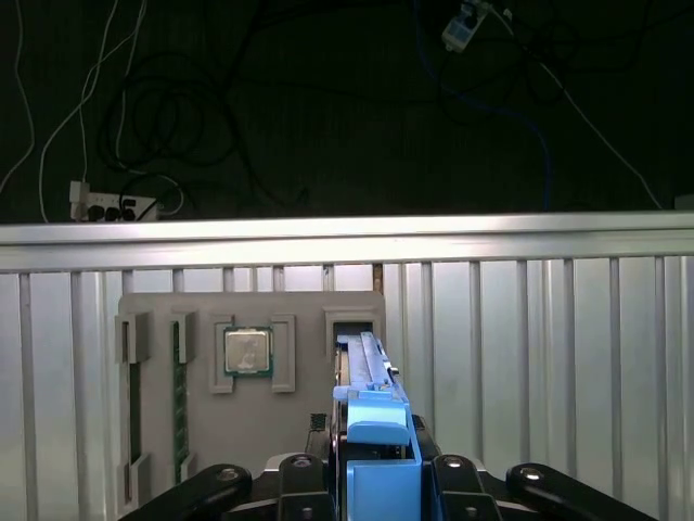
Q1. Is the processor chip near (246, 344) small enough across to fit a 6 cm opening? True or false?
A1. true

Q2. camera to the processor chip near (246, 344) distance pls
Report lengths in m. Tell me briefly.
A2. The distance between the lens and the processor chip near (246, 344) is 0.322 m.

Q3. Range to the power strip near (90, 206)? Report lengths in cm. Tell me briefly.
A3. The estimated depth of the power strip near (90, 206) from the camera is 113.5 cm.

